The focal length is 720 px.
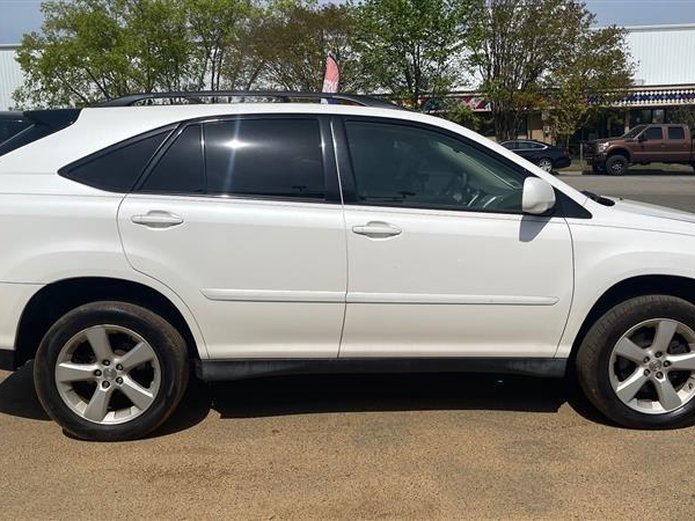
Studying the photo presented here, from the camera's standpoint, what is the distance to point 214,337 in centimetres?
378

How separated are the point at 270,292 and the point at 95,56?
99.3 ft

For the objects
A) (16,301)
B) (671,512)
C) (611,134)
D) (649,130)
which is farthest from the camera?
(611,134)

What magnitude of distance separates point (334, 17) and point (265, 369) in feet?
94.8

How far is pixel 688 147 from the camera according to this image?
90.9ft

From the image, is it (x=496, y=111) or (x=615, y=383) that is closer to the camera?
(x=615, y=383)

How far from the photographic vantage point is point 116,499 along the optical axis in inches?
127

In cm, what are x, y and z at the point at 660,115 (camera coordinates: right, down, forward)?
(1811, -840, 4136)

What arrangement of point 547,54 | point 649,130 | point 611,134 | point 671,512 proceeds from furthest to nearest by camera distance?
point 611,134
point 547,54
point 649,130
point 671,512

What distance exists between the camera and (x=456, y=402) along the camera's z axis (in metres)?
4.34

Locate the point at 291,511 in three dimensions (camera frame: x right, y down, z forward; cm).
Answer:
(-24, 108, 312)

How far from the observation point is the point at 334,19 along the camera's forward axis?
100ft

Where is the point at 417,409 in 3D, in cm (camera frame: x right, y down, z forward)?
(41, 87, 423)

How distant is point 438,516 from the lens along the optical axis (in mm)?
3046

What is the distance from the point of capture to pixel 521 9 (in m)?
32.8

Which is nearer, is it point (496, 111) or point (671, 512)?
point (671, 512)

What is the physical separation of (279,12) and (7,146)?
30090 millimetres

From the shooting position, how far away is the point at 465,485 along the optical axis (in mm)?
3316

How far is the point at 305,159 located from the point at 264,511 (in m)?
1.78

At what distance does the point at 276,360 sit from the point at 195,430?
24.8 inches

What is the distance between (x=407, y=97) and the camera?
28.2 m

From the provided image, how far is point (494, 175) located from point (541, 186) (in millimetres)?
348

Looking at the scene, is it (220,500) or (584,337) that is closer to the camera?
(220,500)
